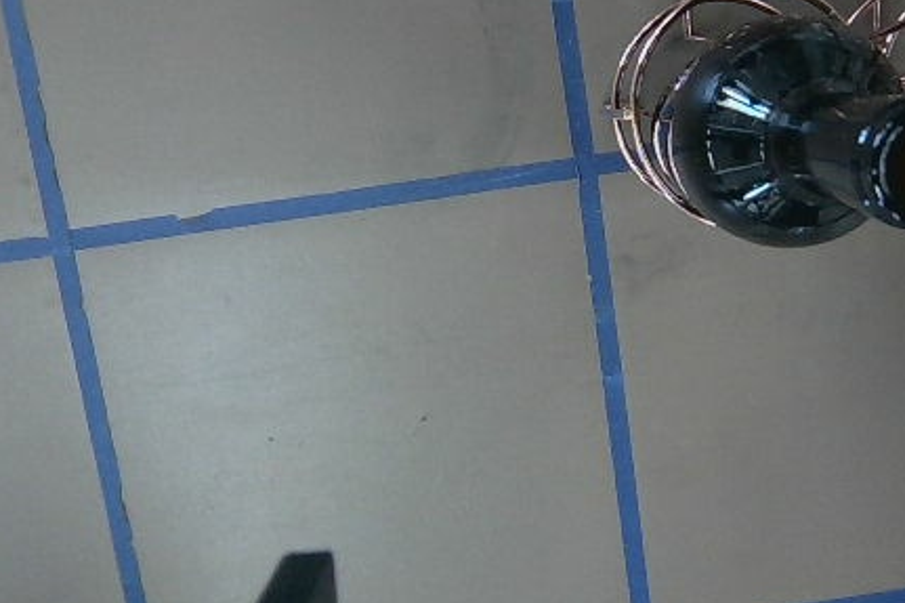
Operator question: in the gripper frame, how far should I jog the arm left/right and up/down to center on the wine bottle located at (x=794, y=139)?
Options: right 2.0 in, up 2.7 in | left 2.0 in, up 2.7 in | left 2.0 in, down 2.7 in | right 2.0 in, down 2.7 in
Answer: right 2.0 in, up 2.7 in
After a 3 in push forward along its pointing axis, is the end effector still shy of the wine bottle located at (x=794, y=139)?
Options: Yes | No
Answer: Yes
